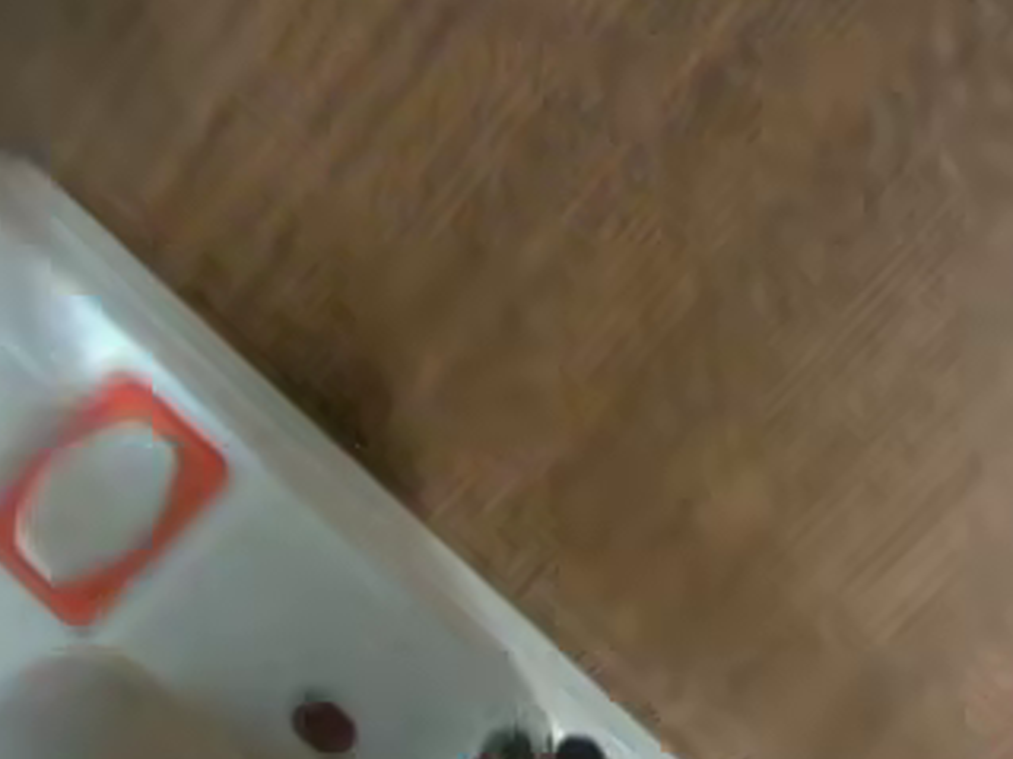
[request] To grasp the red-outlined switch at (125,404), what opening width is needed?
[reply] Around 1.5 cm across.
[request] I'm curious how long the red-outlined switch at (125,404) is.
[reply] Maybe 2.3 cm.
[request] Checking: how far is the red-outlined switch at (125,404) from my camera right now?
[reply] Somewhere near 10.0 cm.
